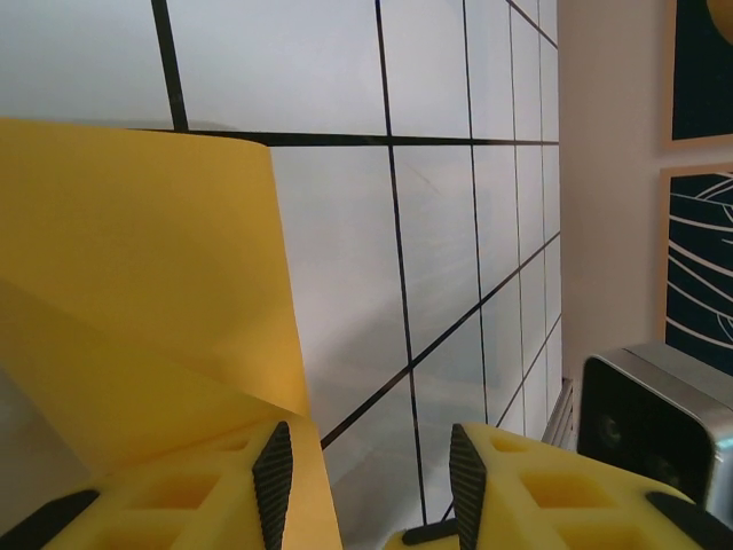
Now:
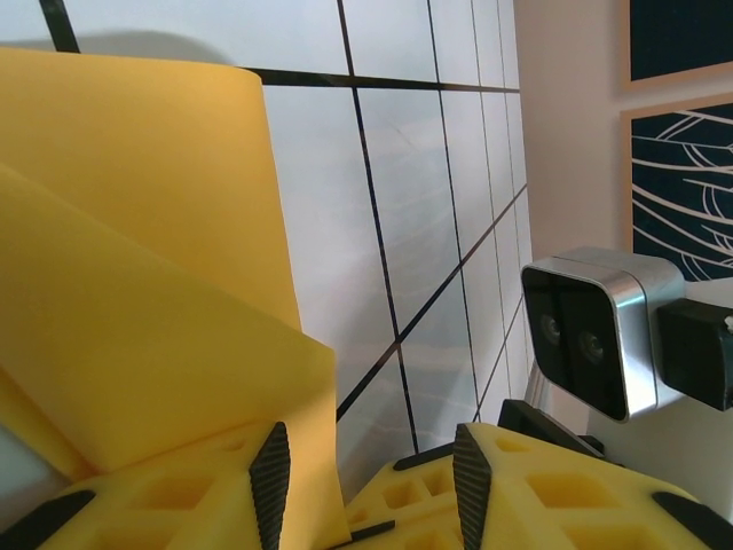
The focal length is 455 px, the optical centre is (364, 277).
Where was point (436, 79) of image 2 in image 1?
[470, 136]
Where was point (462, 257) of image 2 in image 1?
[482, 296]
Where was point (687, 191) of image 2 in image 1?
[725, 252]
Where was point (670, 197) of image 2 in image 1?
[707, 256]
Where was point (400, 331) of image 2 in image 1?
[413, 357]
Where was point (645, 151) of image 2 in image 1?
[683, 209]
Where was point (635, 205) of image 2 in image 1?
[670, 261]
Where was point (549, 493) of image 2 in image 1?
on the gripper
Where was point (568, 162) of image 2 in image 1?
[604, 213]
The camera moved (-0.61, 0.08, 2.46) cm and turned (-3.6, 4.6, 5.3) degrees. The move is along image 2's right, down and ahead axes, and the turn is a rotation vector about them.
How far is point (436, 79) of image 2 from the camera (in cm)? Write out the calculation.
Same point in image 1: (470, 136)
Lens distortion: small
With the camera's turn undone = (470, 136) rotated by (3.6, -4.6, -5.3) degrees = (419, 99)
Disparity in y = 99 − 79 = 20 px
Pixels from centre = 99 − 277 = -178 px
Depth = (focal length × move down − pixels from centre × move ahead) / disparity = (455 × 0.08 − (-178) × 2.46) / 20 = (36.4 − (-437.88)) / 20 = 474.28 / 20 = 23.7 cm
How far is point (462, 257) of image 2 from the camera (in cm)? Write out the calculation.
Same point in image 1: (482, 296)
Lens distortion: small
With the camera's turn undone = (482, 296) rotated by (3.6, -4.6, -5.3) degrees = (444, 258)
Disparity in x = 444 − 462 = -18 px
Pixels from centre = 444 − 364 = 80 px
Depth = (focal length × move right − pixels from centre × move ahead) / disparity = (455 × (-0.61) − 80 × 2.46) / (-18) = (-277.55 − 196.8) / (-18) = -474.35 / (-18) = 26.4 cm
